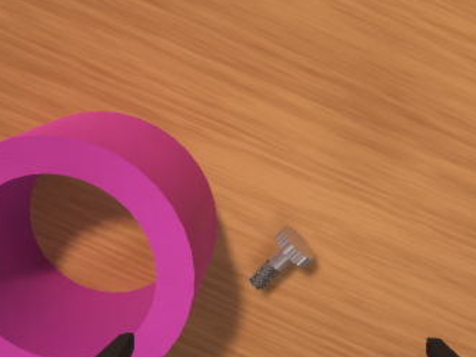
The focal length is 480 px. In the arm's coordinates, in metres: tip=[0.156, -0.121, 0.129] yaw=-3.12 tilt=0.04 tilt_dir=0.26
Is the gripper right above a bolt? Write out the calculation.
Bolt: at (288, 252)
Spot straight below the gripper: (286, 246)
Offset right in the picture ≈ 0.001 m
Offset up in the picture ≈ -0.002 m
Picture right, in the arm's axes = (cos(yaw), sin(yaw)) = (cos(-3.12), sin(-3.12)) = (-1.000, -0.022)
Picture up, in the arm's axes = (-sin(yaw), cos(yaw)) = (0.022, -1.000)
Move = offset right · picture right + offset up · picture up = 0.001 · (-1.000, -0.022) + (-0.002) · (0.022, -1.000) = (-0.001, 0.002) m
Goal = tip + move = (0.156, -0.121) + (-0.001, 0.002) = (0.155, -0.119) m
Distance to move = √((-0.001)² + 0.002²) = 0.002 m
Lined up (within 0.02 m)? 0.002 < 0.02, so yes
